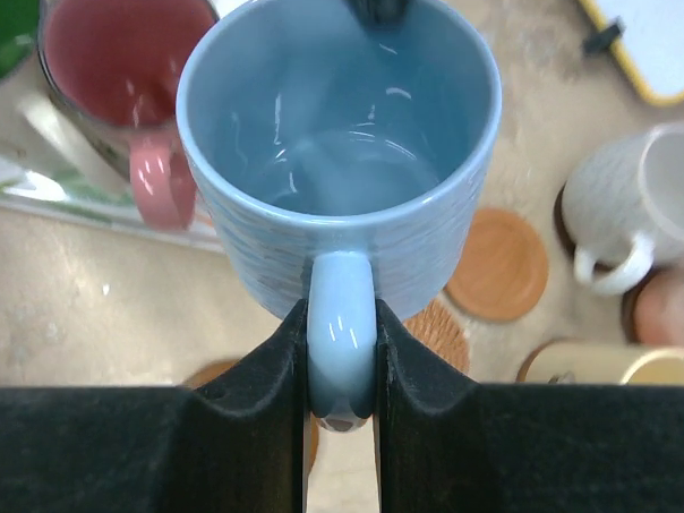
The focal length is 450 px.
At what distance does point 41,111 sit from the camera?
0.745ft

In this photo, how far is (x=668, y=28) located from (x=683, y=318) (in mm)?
234

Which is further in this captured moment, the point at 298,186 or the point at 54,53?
the point at 54,53

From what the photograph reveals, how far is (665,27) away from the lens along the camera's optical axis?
355 mm

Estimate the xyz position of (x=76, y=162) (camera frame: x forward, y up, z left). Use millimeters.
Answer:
(237, 50, 142)

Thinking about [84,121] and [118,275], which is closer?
[84,121]

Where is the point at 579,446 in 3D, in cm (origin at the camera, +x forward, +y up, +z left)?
(3.1, -1.4, -1.7)

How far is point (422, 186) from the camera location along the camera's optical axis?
188 mm

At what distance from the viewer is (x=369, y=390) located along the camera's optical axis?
0.105m

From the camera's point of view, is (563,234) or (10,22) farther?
(563,234)

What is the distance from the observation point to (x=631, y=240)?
0.951ft

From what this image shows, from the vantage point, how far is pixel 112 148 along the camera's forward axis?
236 mm

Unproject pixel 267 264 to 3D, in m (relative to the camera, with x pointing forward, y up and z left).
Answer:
(0.131, -0.002, 0.022)

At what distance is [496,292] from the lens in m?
0.345

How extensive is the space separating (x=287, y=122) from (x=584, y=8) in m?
0.371

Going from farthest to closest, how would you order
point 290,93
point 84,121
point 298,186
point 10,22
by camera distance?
1. point 10,22
2. point 84,121
3. point 298,186
4. point 290,93

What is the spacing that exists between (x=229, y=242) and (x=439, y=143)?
86 millimetres

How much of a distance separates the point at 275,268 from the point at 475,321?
0.252 meters

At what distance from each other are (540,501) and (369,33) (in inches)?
6.06

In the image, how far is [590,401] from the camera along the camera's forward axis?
3.4 cm

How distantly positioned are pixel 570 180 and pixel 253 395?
334mm

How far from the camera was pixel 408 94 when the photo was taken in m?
0.165

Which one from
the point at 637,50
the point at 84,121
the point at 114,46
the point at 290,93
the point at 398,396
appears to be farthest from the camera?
the point at 637,50
